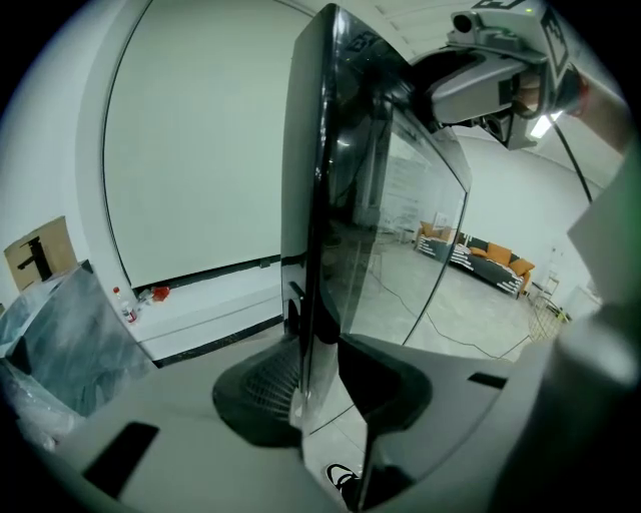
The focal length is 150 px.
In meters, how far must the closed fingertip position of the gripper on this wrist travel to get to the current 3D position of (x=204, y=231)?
0.94

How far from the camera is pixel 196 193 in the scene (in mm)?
645

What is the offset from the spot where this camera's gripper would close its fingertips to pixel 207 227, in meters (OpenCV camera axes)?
(-0.645, -0.228, 0.641)

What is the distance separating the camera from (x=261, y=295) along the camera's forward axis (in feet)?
3.06

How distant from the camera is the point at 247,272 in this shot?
3.462 ft

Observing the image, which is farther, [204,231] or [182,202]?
[204,231]

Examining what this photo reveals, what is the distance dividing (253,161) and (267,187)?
181mm

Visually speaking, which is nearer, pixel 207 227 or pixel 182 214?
pixel 182 214

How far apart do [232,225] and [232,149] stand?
44.2 cm

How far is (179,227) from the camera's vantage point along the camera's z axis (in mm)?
647

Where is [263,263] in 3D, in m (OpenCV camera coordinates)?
(-0.416, 0.036, 1.116)

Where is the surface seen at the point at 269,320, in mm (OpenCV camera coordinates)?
(-363, 463, 1056)

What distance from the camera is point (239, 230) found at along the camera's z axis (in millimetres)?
882

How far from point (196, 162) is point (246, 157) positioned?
278mm

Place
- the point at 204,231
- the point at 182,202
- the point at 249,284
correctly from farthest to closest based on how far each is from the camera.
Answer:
the point at 249,284 → the point at 204,231 → the point at 182,202

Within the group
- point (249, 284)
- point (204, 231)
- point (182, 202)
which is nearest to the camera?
point (182, 202)

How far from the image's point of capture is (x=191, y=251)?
28.90 inches

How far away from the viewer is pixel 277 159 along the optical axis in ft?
2.78

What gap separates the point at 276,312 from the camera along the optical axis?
108.1 centimetres

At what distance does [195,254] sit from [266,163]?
2.288 ft

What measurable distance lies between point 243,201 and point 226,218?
14.4cm

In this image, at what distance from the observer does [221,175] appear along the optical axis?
69.1 centimetres

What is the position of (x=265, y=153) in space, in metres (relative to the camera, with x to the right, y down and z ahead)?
(-0.319, -0.635, 0.785)

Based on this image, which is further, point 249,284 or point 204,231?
point 249,284

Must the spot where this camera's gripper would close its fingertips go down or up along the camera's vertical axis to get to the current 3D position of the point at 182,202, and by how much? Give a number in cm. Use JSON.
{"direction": "up", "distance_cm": 34.6}

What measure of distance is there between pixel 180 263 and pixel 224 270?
0.32 meters
